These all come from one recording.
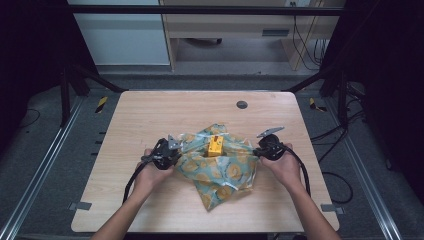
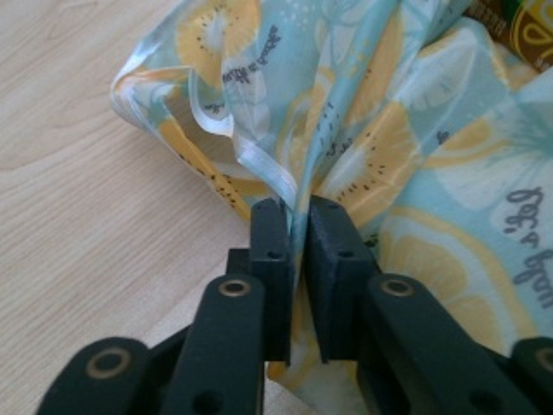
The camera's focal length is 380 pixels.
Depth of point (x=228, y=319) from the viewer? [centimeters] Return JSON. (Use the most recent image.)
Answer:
{"result_cm": 6.1}
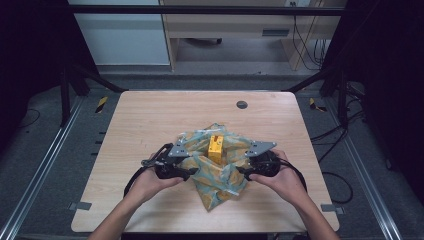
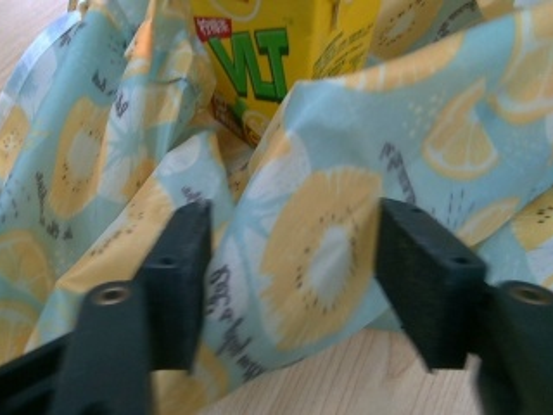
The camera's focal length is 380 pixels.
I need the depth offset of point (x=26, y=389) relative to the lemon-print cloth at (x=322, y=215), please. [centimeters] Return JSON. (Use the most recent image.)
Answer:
{"result_cm": -3.6}
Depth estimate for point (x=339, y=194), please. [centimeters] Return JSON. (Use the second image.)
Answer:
{"result_cm": 10.9}
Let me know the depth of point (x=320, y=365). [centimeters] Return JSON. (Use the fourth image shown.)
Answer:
{"result_cm": 15.6}
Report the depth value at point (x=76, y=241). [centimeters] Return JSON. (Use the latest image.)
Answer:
{"result_cm": 15.0}
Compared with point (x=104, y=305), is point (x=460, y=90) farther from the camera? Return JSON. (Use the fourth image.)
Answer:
{"result": true}
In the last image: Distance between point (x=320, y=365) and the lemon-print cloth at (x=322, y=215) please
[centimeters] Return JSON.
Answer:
{"result_cm": 8.8}
